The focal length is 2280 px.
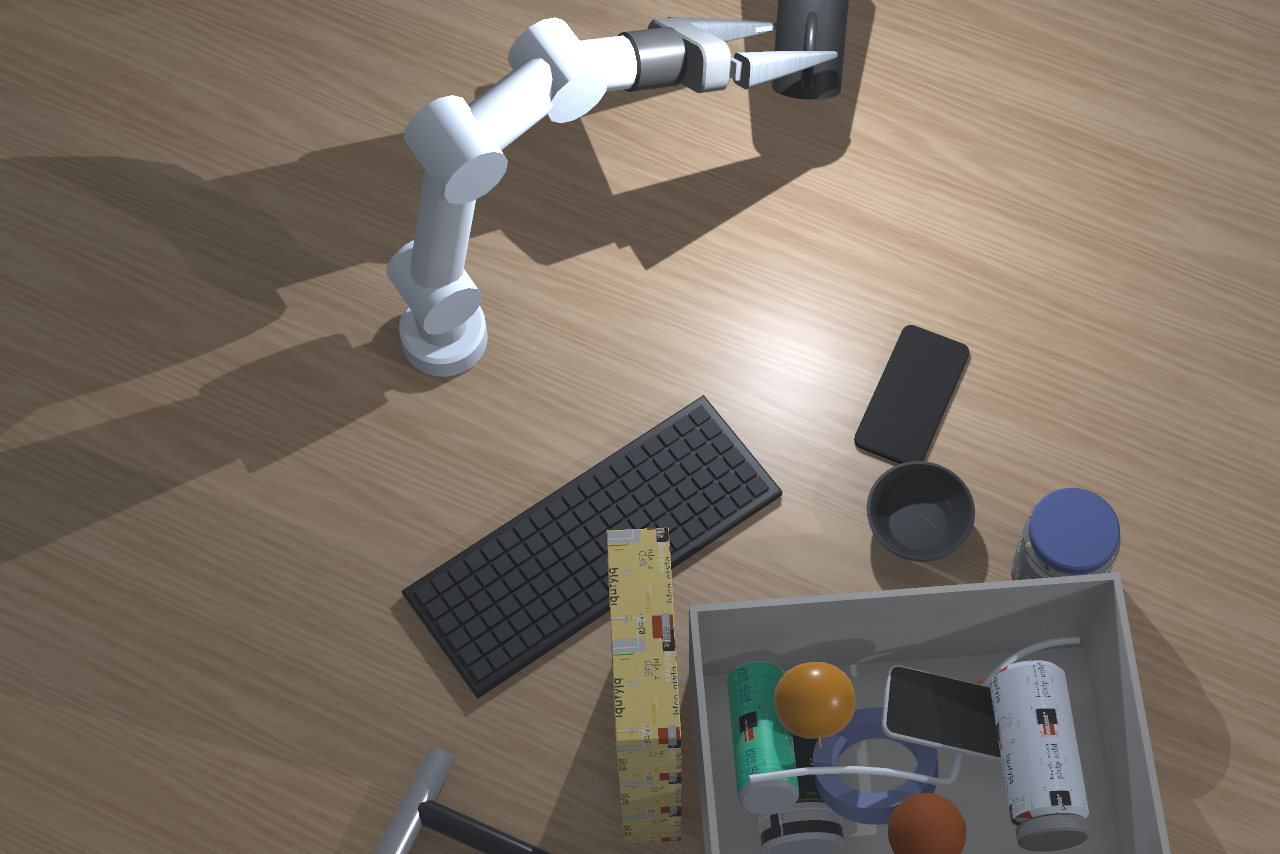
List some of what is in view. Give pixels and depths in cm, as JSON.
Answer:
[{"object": "phone", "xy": [911, 395], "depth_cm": 226.8}, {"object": "jar", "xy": [1040, 756], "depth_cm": 192.0}]

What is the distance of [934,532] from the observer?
2.207 m

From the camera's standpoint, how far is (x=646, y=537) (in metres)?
1.892

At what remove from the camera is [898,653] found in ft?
6.995

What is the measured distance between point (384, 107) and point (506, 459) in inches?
17.37

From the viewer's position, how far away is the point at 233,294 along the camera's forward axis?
92.22 inches

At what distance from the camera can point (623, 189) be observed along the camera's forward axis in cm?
239.0

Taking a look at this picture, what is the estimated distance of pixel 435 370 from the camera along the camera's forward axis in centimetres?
228.1

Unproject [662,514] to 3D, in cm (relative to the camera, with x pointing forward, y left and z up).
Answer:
(220.9, -2.2, -8.5)

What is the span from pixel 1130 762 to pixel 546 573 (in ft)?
1.881

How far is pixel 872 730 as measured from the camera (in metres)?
2.038

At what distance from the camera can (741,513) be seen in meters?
2.209

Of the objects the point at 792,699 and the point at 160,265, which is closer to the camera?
the point at 792,699

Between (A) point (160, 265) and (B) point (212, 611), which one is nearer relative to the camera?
(B) point (212, 611)

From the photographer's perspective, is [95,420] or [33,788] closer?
[33,788]

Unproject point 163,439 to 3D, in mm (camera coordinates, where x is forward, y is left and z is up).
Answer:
(2271, 474, -12)

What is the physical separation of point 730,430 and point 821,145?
1.169 feet

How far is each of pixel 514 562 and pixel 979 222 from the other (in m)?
0.609
